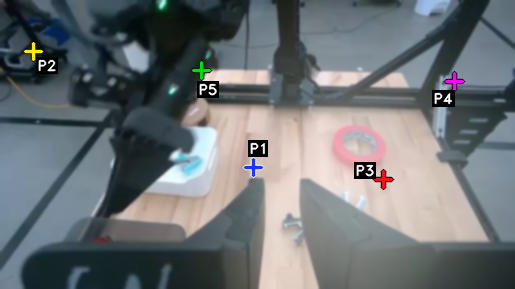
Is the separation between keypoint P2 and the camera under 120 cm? Nope.
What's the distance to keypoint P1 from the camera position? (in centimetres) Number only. 60.2
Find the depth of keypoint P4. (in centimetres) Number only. 220.1
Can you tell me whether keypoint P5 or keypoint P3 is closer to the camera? keypoint P5
